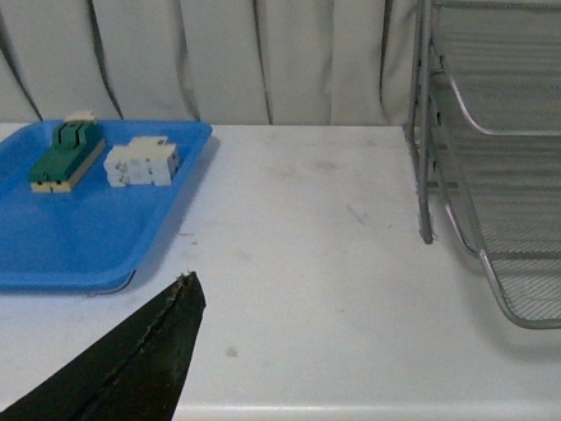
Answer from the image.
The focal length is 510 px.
**Question:** Give a pixel on the rack, and its distance along the optical axis in m.
**Answer:** x=559, y=66, 0.656 m

**Question:** For this image, determine the depth of the green block. Answer in m.
**Answer:** 0.629 m

**Question:** Point to a white block, then give the depth in m.
**Answer:** x=142, y=163, 0.595 m

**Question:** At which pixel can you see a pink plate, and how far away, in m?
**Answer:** This photo doesn't show any pink plate.

